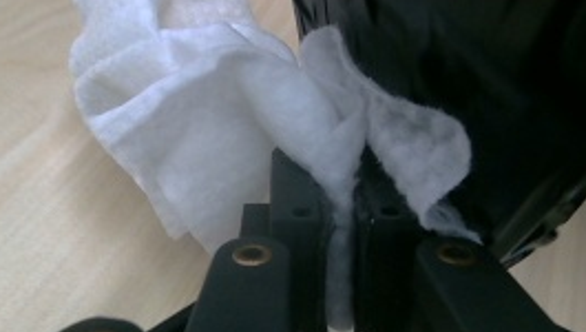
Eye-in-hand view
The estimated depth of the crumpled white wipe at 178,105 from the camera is 9.7 cm.
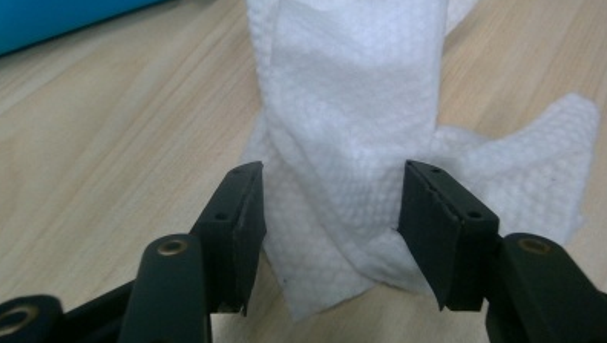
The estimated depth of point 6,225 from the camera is 10.9 cm.
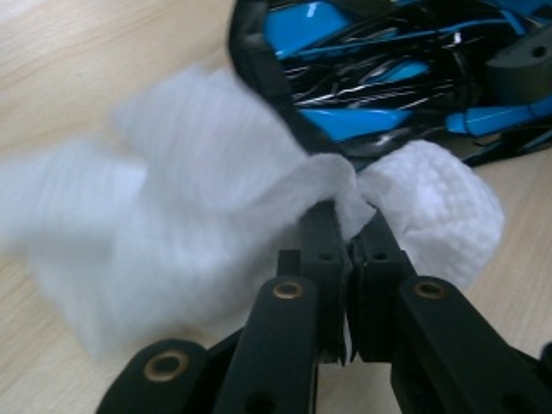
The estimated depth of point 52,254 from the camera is 10.7 cm.
